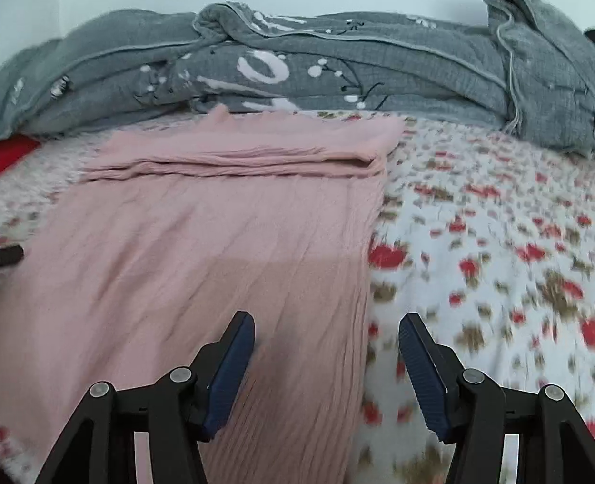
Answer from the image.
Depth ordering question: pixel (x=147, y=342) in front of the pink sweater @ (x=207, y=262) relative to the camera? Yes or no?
Yes

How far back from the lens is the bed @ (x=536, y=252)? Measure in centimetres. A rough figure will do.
15

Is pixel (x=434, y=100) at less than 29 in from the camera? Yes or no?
Yes

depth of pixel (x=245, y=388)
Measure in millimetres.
111

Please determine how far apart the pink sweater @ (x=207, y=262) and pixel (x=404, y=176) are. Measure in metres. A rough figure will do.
0.19

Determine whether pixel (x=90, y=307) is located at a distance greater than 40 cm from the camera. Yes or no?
No

